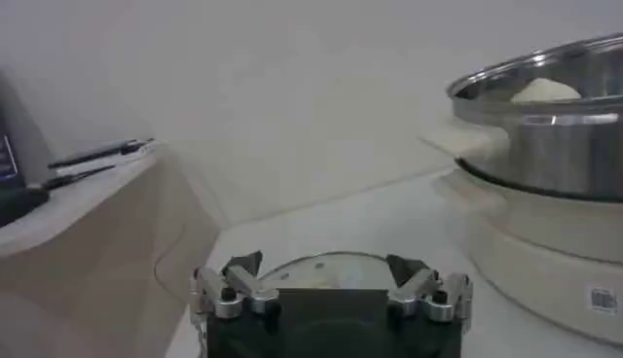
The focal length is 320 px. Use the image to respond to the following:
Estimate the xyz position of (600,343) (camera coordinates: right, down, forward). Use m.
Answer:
(0.257, 0.146, 0.284)

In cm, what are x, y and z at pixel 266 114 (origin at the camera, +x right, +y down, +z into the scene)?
(-8.5, -12.9, 63.6)

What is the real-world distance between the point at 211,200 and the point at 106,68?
321 millimetres

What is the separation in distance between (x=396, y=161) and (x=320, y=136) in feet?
0.556

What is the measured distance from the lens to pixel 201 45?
0.587 metres

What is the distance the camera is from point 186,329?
0.450 m

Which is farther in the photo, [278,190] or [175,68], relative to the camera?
[278,190]

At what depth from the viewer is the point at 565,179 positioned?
0.788 feet

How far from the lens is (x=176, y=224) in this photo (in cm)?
70.9

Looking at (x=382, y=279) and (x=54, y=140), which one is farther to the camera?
(x=54, y=140)

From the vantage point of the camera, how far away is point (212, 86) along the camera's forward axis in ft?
2.012

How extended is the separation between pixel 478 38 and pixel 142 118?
65.8 cm

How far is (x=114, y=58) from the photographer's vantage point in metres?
0.591

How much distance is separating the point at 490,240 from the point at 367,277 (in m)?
0.165

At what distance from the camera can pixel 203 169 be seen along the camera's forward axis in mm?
672

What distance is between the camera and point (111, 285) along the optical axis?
75.1cm

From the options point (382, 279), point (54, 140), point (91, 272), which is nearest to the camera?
point (382, 279)

